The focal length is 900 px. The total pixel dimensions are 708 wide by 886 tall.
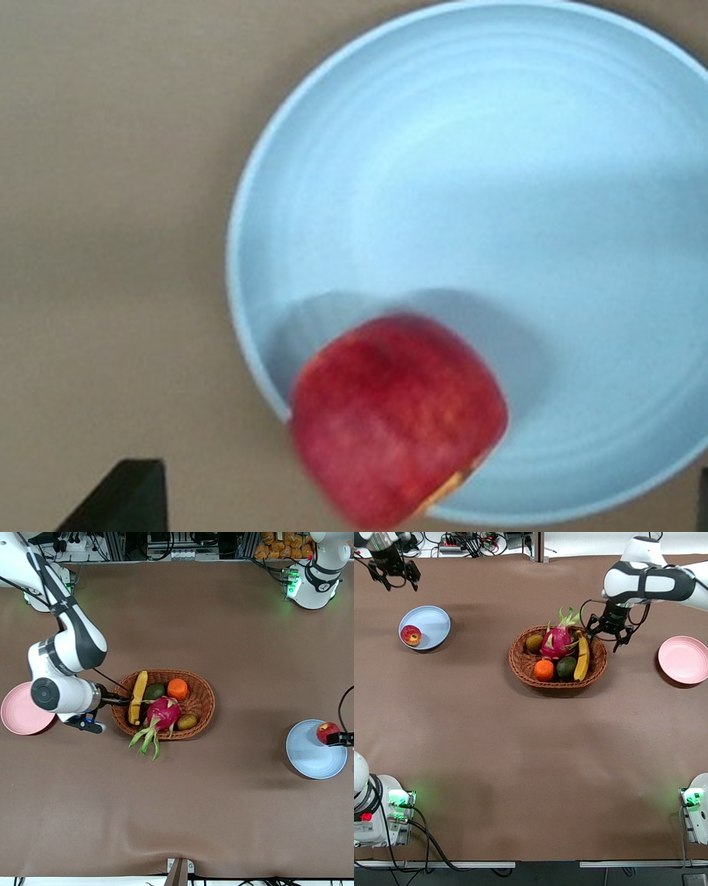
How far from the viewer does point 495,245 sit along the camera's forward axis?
335mm

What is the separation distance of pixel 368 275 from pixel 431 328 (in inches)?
1.66

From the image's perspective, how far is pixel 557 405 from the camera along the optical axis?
351 mm

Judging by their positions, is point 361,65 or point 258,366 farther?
point 258,366

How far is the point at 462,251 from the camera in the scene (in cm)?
33.8

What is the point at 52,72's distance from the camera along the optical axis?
0.344 m

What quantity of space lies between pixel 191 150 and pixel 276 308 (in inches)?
2.65

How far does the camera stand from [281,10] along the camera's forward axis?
32.3 centimetres

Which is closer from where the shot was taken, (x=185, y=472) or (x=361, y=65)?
(x=361, y=65)

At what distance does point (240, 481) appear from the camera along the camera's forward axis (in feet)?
1.290

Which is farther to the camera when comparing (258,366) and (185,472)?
(185,472)

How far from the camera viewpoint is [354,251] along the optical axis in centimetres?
34.4

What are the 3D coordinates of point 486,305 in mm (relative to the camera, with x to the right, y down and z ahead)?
(51, 15, 344)

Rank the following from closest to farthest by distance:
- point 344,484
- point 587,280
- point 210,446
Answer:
point 344,484 → point 587,280 → point 210,446

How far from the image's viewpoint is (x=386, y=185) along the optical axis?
1.093 feet

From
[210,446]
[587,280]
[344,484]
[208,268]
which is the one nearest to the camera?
[344,484]

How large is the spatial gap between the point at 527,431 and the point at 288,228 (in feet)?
0.401

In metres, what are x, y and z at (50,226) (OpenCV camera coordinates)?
(-0.115, -0.016, 0.365)

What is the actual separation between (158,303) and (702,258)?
21.0 cm

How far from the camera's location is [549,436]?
35.4 centimetres

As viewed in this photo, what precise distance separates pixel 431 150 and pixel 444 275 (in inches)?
1.93

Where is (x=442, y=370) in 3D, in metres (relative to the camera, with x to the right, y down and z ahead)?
(0.030, 0.034, 0.303)

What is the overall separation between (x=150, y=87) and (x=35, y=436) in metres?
0.156
